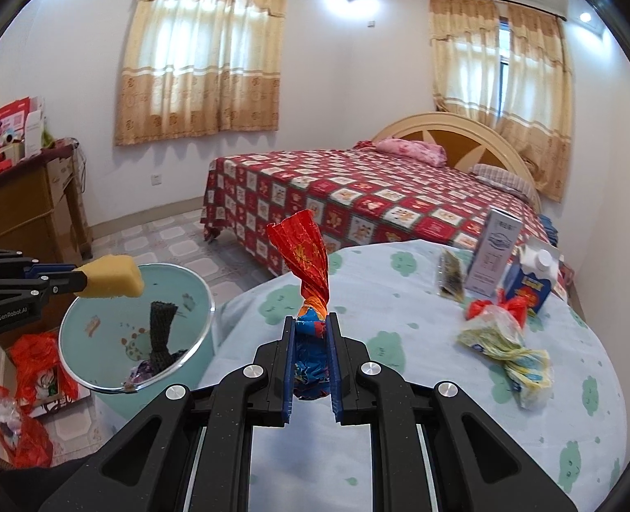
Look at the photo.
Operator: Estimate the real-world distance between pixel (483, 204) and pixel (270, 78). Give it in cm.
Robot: ~216.3 cm
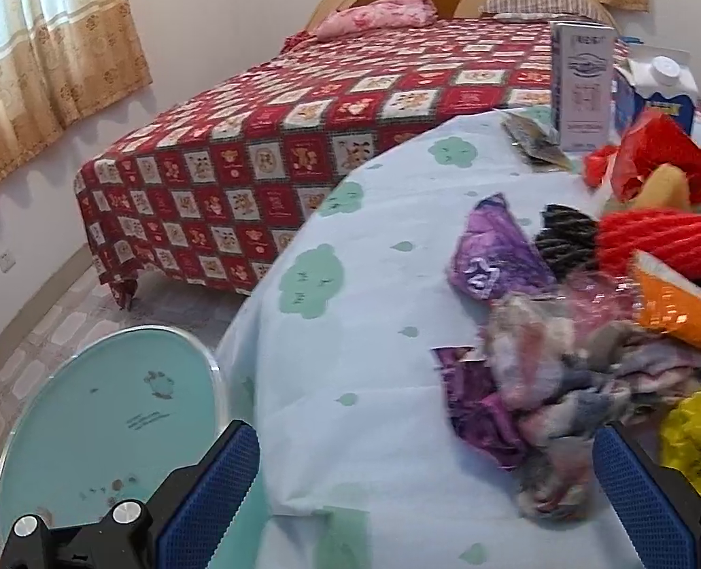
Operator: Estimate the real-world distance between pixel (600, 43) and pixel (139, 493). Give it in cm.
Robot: ~61.0 cm
